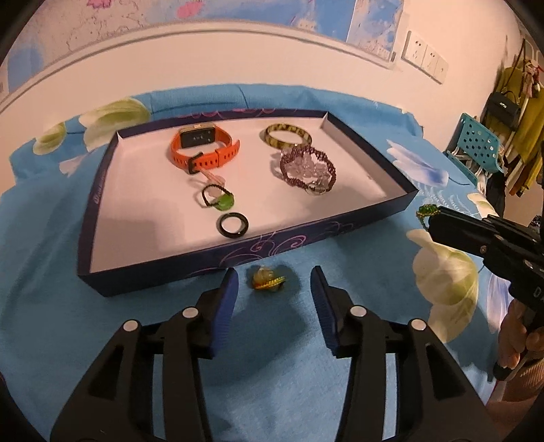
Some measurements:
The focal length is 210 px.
Operator: Which is the far one, pixel (217, 43) or the dark blue tray at pixel (306, 235)?
Robot: pixel (217, 43)
Operator: Pixel (255, 79) to the dark blue tray at pixel (306, 235), how far, in inches? Number only.
Robot: 11.3
Operator: Are the camera and pixel (265, 191) separated by more than 14 inches?
Robot: No.
Operator: From pixel (195, 205), how far is pixel (265, 191), in inches? Number only.
Robot: 2.4
Operator: What's the camera's distance to pixel (111, 323), in inches? Number only.
Robot: 3.5
Operator: How far off is pixel (217, 43) from pixel (236, 207), in inches? Number only.
Robot: 10.3
Operator: How much greater is the camera distance to pixel (255, 79) than to pixel (195, 205), in inches? Number only.
Robot: 5.0
Operator: If I'm looking through this camera, how far away is pixel (236, 207), in inches? Number only.
Robot: 6.6
